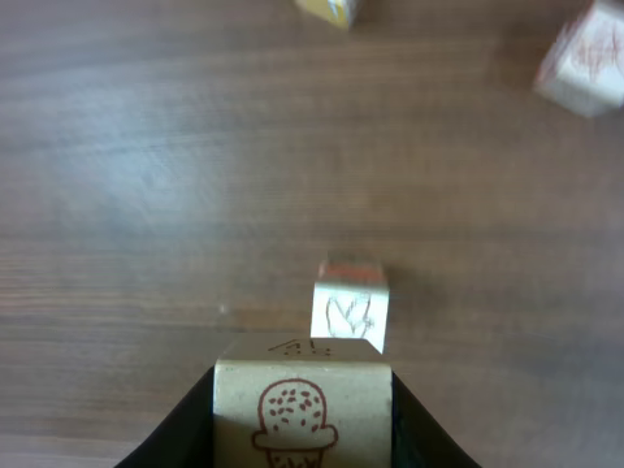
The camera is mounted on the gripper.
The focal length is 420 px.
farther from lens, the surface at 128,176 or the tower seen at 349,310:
The surface at 128,176
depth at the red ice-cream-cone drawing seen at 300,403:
0.070 m
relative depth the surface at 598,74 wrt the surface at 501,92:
-0.033 m
